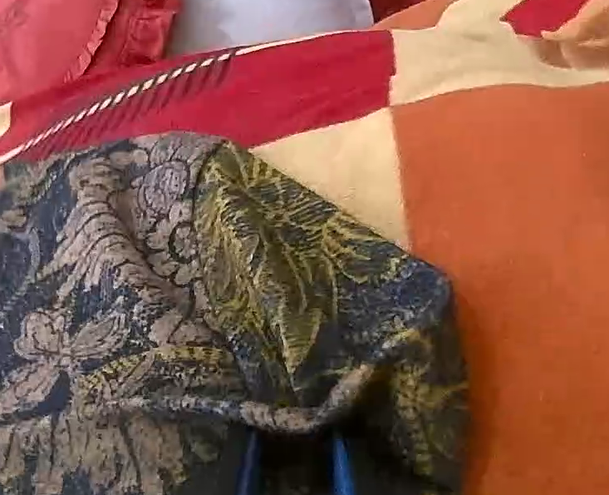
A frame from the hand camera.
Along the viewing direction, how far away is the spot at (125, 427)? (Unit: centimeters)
About 11.1 cm.

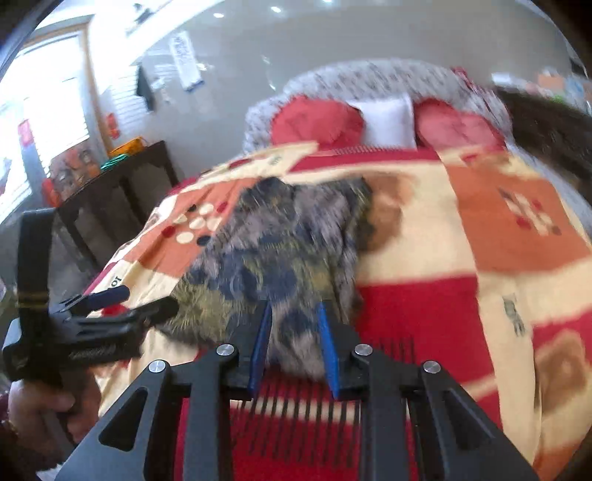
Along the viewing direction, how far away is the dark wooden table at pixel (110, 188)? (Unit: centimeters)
About 120.6 cm.

